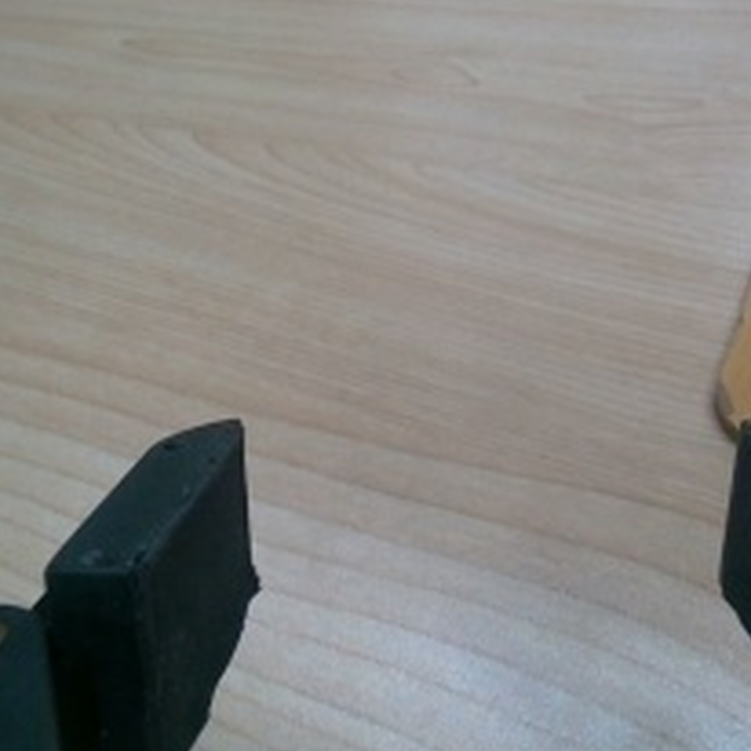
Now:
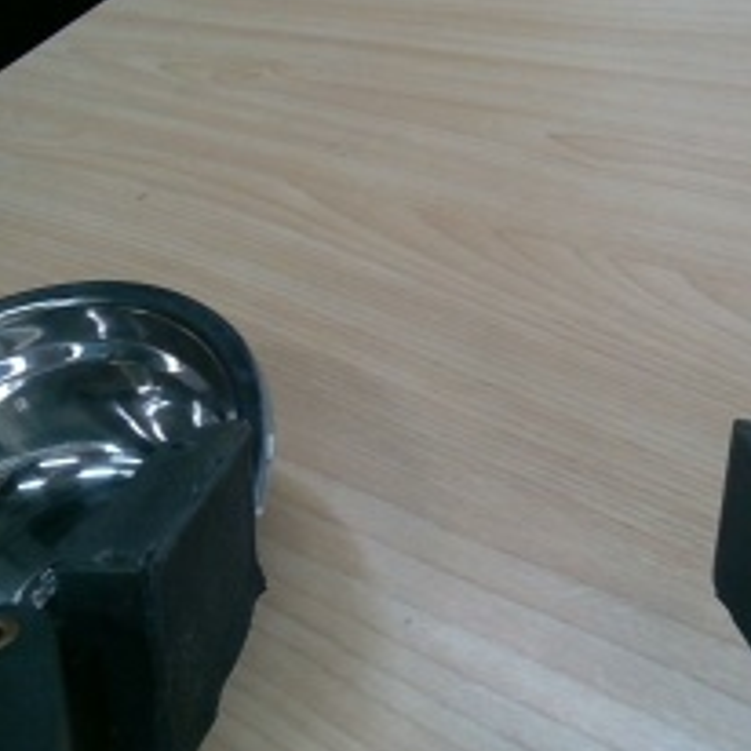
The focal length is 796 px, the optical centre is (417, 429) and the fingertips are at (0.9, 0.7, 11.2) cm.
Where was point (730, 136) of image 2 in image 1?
[264, 32]
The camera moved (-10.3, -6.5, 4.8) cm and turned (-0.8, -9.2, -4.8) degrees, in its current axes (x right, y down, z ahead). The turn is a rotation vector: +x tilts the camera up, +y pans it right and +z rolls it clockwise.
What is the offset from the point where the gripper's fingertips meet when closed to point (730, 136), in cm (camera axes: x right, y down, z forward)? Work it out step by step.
Same point in image 1: (264, 32)
Lens distortion: small
With the camera's turn undone = (264, 32) rotated by (0.8, 9.2, 4.8) degrees = (427, 18)
Shift in x = 427 - 730 = -303 px
Pixels from centre = 427 - 417 = 10 px
Depth = (focal length · move right - pixels from centre · move ahead) / shift = (796 · (-10.3) - 10 · 4.8) / (-303) = (-8198.8 - 48) / (-303) = -8246.8 / (-303) = 27.2 cm
Right of the camera = (x - centre x) · depth / focal length = (730 - 417) · 27.2 / 796 = 10.7 cm
Down from the camera = (y - centre y) · depth / focal length = (136 - 429) · 27.2 / 796 = -10.0 cm
Offset = (right, down, depth) - fingertips = (10.7, -10.0, 27.2) - (0.9, 0.7, 11.2) = (9.8, -10.7, 16.0) cm
Would the fingertips close on that exact spot? no
